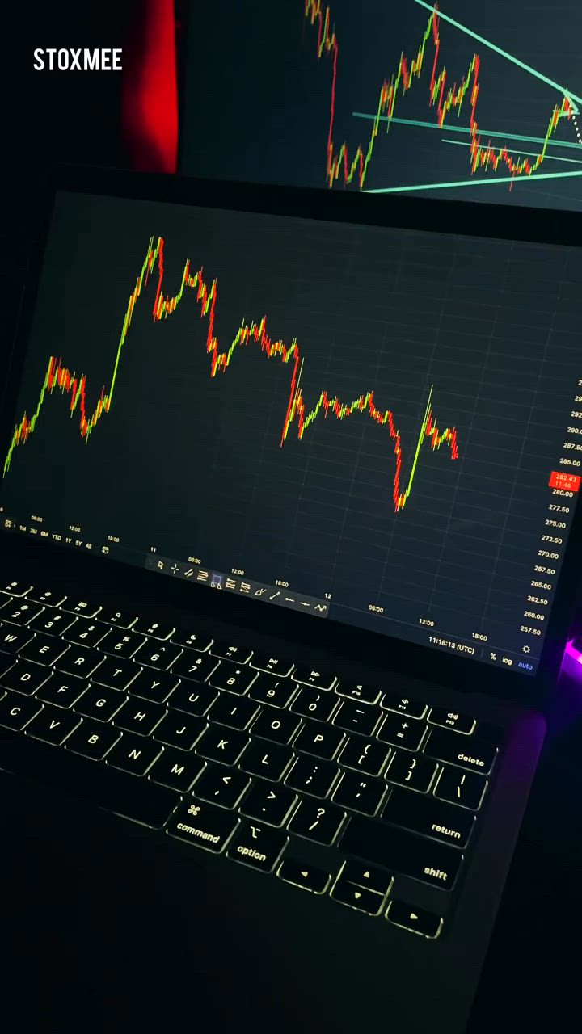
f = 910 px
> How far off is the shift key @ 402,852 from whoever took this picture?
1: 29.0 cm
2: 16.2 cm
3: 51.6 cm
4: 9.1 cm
1: 29.0 cm
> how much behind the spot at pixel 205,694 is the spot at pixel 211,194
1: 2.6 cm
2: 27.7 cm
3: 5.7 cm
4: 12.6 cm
3: 5.7 cm
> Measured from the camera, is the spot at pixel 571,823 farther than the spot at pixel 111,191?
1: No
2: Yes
1: No
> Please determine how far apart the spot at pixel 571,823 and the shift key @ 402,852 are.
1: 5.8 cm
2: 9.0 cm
2: 9.0 cm
